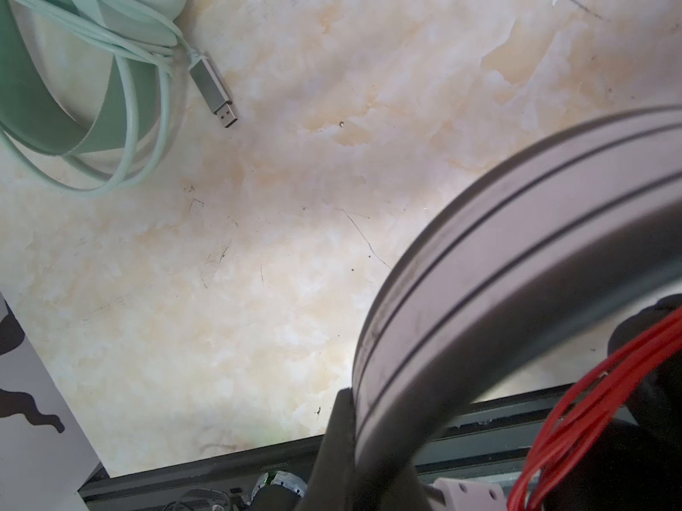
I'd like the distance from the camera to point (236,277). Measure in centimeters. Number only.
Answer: 26.2
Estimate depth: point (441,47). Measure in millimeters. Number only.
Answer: 174
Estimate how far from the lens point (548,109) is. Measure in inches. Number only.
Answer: 6.6
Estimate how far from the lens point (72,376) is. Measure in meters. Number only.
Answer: 0.357
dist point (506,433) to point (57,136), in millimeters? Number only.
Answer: 421
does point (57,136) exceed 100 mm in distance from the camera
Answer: Yes
